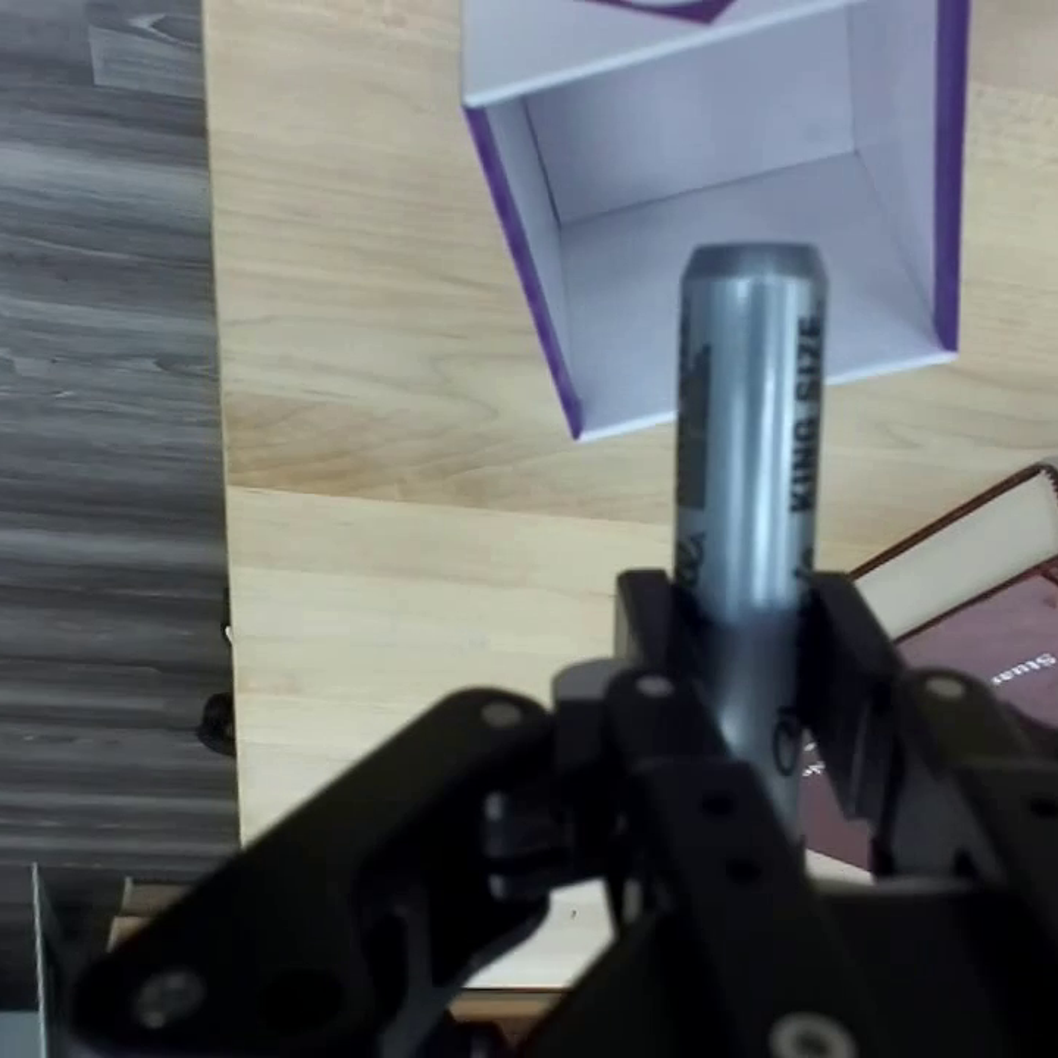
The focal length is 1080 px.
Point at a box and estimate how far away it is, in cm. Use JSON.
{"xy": [701, 116], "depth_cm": 26.2}
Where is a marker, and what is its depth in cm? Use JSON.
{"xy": [754, 457], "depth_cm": 14.8}
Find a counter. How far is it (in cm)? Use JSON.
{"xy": [390, 396], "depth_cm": 32.8}
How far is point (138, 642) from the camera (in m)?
1.932
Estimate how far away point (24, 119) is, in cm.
118.6
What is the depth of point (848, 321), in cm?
23.1
